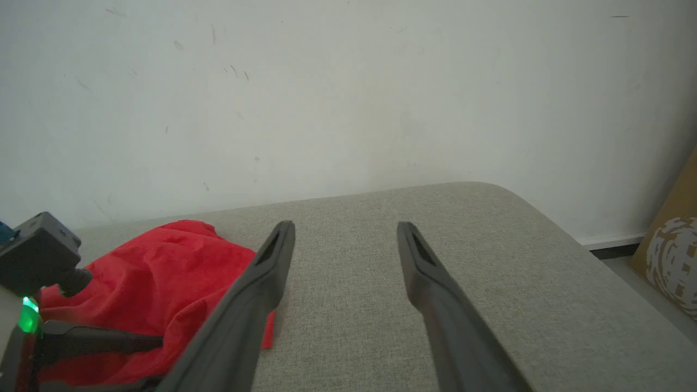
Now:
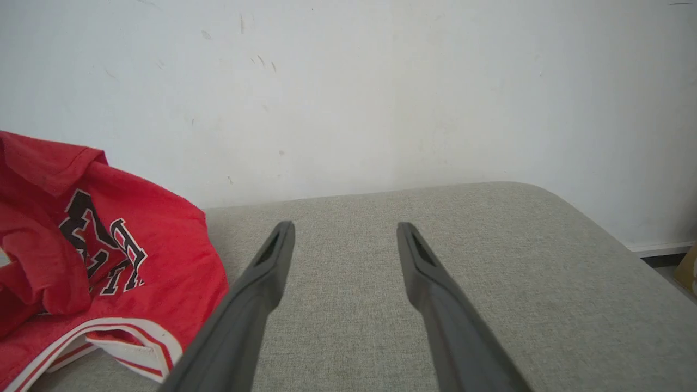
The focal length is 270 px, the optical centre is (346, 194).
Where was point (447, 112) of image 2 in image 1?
[414, 118]
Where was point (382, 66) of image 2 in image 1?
[351, 75]
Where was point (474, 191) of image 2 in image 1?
[438, 191]
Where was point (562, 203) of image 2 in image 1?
[517, 200]
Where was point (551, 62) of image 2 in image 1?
[506, 71]
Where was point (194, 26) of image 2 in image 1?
[166, 36]
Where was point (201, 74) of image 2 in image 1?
[174, 83]
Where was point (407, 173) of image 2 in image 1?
[378, 176]
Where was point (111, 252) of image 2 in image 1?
moved
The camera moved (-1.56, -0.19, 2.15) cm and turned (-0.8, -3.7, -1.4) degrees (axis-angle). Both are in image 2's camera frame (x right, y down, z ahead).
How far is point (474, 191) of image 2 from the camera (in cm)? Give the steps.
In image 1: (438, 191)
Lens distortion: small
Without the rotation = (438, 191) rotated by (0.8, 3.7, 1.4) degrees = (458, 190)
Shift in x = 458 - 474 = -16 px
Pixels from centre = 458 - 346 = 112 px
Depth = (focal length * move right - pixels from centre * move ahead) / shift = (270 * (-1.56) - 112 * 2.15) / (-16) = (-421.2 - 240.8) / (-16) = -662 / (-16) = 41.4 cm
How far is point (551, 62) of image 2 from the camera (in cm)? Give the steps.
In image 1: (506, 71)
Lens distortion: too large to triangulate
Estimated depth ≈ 42.4 cm
